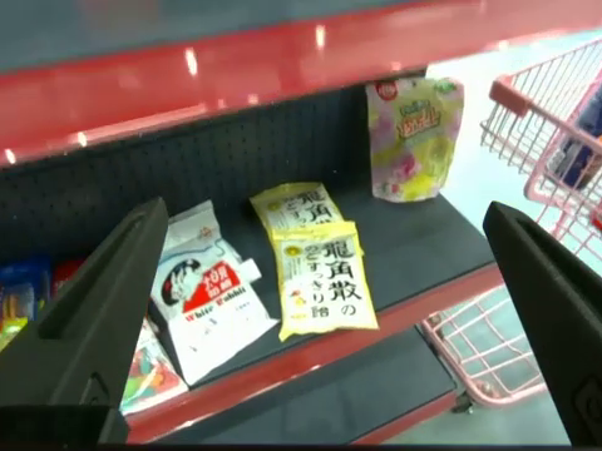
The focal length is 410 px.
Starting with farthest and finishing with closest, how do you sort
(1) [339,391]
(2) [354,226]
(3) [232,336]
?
(1) [339,391] → (2) [354,226] → (3) [232,336]

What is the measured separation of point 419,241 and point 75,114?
55.4 centimetres

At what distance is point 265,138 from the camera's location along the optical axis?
659 mm

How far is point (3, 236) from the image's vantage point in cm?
57.8

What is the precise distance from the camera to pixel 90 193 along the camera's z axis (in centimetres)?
59.5

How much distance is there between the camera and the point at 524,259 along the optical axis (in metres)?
0.107

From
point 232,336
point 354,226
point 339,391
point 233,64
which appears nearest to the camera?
point 233,64

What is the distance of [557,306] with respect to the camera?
93 millimetres

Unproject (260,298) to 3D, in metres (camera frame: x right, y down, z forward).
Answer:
(-0.056, 0.104, 0.579)

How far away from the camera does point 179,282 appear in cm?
54.9

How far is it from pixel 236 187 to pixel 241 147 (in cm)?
7.5

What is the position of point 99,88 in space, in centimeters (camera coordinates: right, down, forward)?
(-10.4, -7.1, 21.4)

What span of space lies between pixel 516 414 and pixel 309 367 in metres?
0.709

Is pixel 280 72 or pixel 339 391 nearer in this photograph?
pixel 280 72

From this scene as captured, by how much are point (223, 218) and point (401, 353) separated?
523 mm

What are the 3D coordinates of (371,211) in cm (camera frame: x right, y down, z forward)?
(12.2, -2.4, 70.8)

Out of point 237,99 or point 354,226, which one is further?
point 354,226

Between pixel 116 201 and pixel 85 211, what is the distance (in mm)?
44

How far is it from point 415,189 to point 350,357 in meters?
0.421

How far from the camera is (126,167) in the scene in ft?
1.945

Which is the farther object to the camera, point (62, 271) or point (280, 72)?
point (62, 271)

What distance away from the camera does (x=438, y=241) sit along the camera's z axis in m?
0.667

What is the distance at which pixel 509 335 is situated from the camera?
112.6cm
